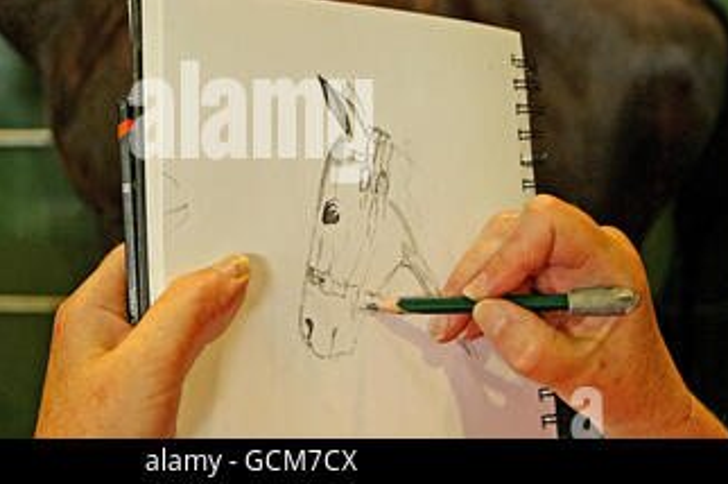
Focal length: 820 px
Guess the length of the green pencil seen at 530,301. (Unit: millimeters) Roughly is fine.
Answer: 139
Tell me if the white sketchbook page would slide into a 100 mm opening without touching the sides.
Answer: no
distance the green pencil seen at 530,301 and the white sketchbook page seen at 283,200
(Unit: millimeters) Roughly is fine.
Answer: 139
